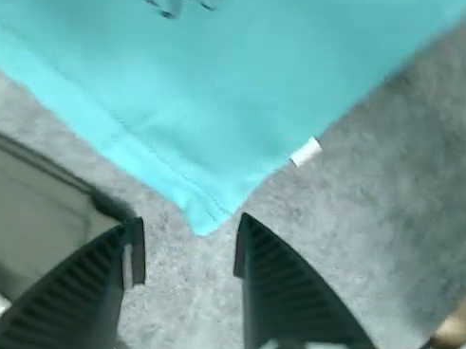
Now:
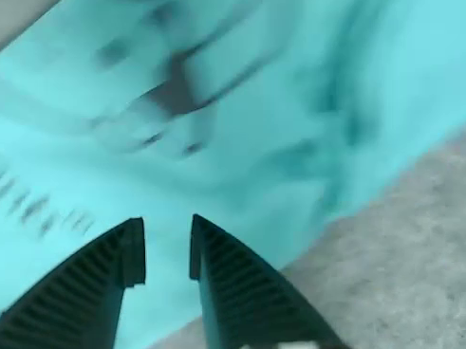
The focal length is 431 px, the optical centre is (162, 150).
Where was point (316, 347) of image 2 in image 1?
on the gripper
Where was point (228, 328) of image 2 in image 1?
on the gripper
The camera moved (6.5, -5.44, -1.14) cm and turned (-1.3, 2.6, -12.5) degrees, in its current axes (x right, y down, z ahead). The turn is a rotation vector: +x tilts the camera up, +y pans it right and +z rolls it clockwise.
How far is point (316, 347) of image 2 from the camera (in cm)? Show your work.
Match in image 1: it moves with the camera, so can't triangulate
Depth by eye ≈ 7.7 cm
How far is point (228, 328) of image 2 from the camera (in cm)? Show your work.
Match in image 1: it moves with the camera, so can't triangulate
Depth by eye ≈ 8.5 cm
